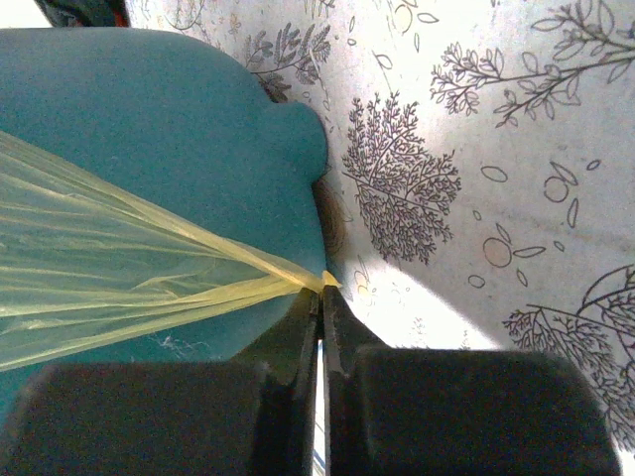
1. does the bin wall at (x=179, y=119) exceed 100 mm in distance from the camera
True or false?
true
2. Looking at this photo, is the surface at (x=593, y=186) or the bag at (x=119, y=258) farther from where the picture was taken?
bag at (x=119, y=258)
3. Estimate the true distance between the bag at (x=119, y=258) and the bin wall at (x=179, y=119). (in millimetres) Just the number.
50
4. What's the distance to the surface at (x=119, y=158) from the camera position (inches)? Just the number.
4.5
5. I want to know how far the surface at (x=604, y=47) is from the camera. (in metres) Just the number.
0.074
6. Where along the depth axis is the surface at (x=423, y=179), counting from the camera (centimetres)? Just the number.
12.5
